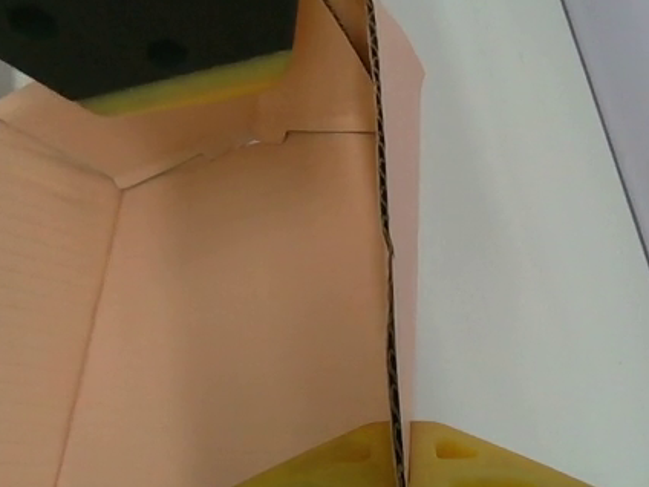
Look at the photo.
Q: The spot at pixel column 48, row 63 is how far from the camera? Answer in cm. Roughly is fine. Number only.
A: 8
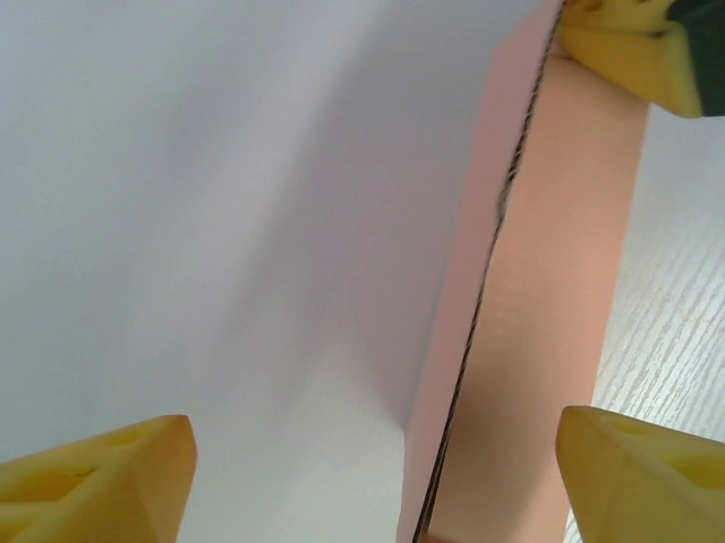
Q: The spot at pixel column 448, row 276 is how far from the camera? Answer in cm. Roughly is fine. Number only.
A: 22
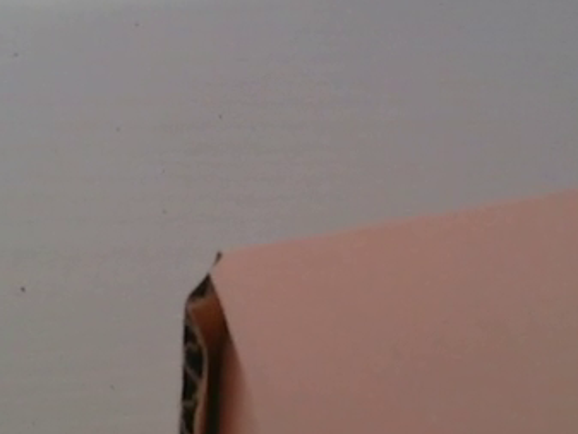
Q: The spot at pixel column 222, row 179 is how far from the camera? Answer in cm. Roughly is fine. Number only.
A: 15
